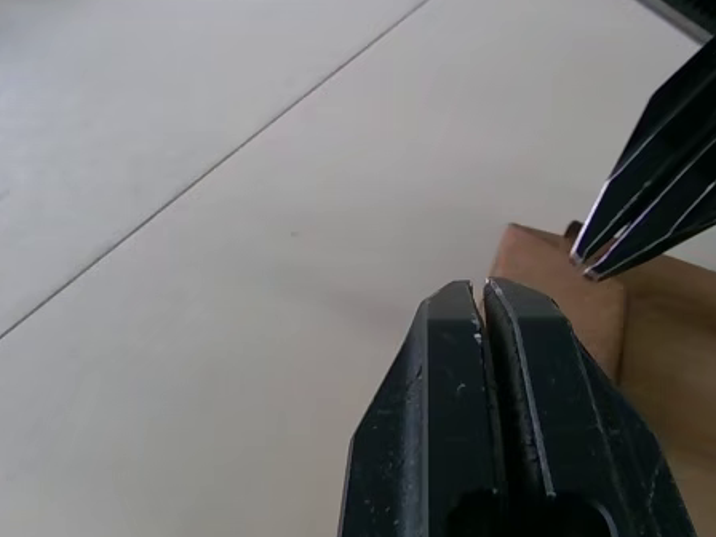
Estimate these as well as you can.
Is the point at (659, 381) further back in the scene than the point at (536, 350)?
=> Yes
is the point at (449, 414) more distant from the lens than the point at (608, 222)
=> No
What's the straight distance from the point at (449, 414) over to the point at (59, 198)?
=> 24.4 cm
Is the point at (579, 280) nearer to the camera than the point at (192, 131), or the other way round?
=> The point at (579, 280)
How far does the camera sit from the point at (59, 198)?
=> 26.5 cm
